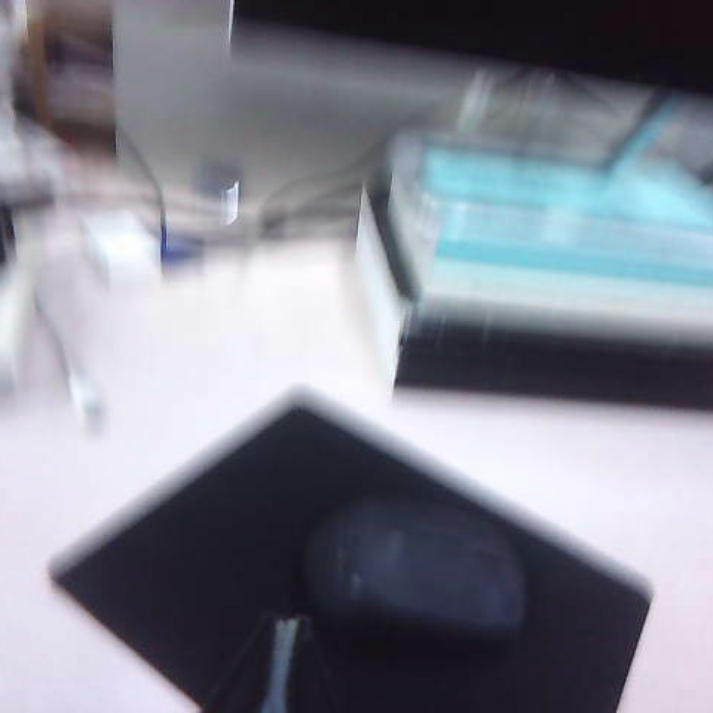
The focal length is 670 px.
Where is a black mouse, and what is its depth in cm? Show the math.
Pixel: (413, 568)
Edge pixels: (304, 559), (523, 580)
Size in the image = √((523 - 304)² + (580 - 559)²) = 220 px
Physical size ≈ 9.5 cm
Depth = focal length · physical size / size in the image = 670 · 9.5 / 220 = 28.9 cm
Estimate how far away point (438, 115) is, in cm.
60.6
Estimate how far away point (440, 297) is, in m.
0.434
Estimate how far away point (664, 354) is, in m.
0.450
